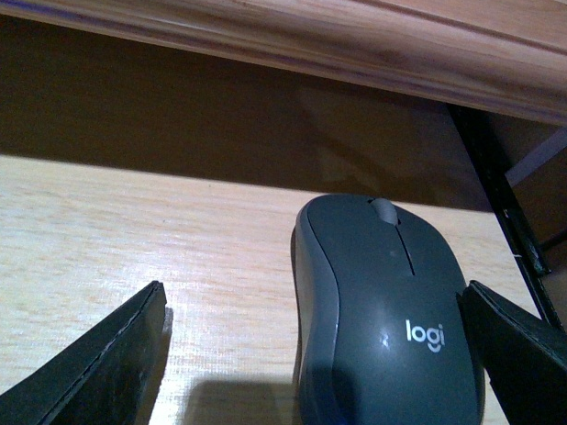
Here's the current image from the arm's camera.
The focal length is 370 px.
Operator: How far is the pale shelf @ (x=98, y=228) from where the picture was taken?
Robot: about 12.9 centimetres
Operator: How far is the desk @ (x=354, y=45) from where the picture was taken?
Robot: about 10.7 centimetres
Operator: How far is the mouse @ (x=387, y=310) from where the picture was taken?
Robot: about 9.8 centimetres
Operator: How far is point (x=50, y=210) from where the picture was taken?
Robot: about 12.8 centimetres
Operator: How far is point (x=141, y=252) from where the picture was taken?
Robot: about 12.8 centimetres
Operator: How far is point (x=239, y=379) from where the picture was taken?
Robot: about 11.2 centimetres
